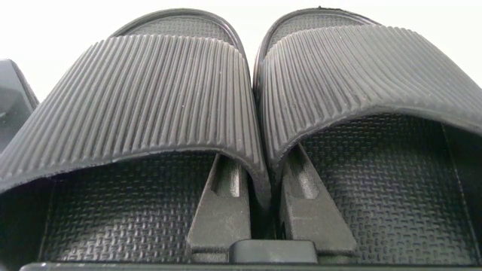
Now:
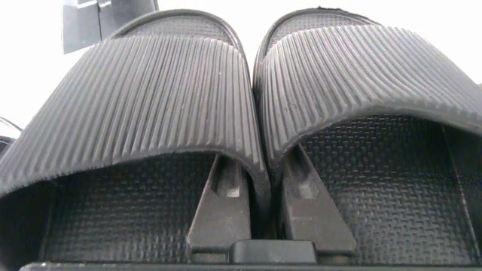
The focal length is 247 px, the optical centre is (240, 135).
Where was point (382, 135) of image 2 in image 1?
moved
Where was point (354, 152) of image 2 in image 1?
moved
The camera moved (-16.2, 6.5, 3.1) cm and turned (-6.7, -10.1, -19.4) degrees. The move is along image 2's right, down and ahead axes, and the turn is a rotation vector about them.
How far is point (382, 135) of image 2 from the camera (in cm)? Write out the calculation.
Match in image 1: it moved, so can't triangulate
Estimated depth ≈ 11.6 cm
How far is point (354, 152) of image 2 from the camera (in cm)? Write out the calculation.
Match in image 1: it moved, so can't triangulate
Estimated depth ≈ 11.3 cm
